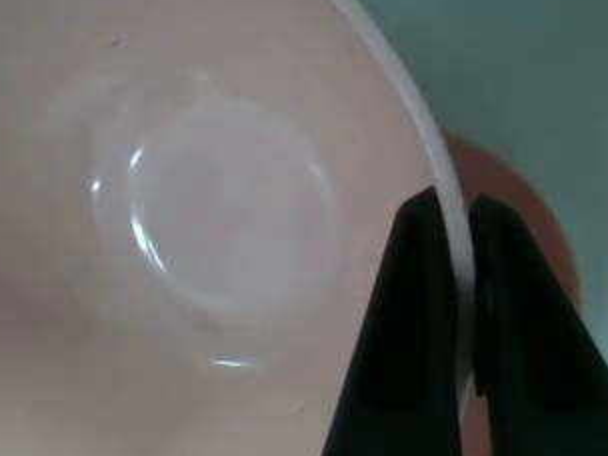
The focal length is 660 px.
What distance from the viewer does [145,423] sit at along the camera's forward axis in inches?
6.90

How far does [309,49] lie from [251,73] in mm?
21

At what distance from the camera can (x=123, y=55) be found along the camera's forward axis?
0.160 meters

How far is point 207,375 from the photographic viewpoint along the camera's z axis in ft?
0.593

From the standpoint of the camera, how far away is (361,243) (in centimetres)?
15.6

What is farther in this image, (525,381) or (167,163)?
(167,163)

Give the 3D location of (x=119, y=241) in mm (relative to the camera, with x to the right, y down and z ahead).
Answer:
(-48, 4, 183)

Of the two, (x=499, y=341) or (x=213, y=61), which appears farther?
(x=213, y=61)

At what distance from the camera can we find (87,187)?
0.586 ft

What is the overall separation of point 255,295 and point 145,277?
0.031 meters

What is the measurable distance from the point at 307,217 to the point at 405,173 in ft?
0.132

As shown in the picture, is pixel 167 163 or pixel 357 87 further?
pixel 167 163

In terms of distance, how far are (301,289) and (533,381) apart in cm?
9.8

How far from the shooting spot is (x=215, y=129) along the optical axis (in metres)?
0.169

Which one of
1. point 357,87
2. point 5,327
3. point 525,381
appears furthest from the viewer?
point 5,327

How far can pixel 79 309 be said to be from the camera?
183mm

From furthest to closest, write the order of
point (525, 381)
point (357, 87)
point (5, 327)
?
point (5, 327)
point (357, 87)
point (525, 381)

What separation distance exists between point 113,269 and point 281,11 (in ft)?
0.286

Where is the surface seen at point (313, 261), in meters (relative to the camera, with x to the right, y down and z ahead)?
(0.003, 0.009, 0.168)

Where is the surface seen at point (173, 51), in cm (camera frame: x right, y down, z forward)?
(-2.9, -4.1, 15.7)

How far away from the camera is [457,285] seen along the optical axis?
97 mm

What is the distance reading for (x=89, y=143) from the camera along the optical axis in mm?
174

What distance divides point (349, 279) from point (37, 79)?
0.087 m
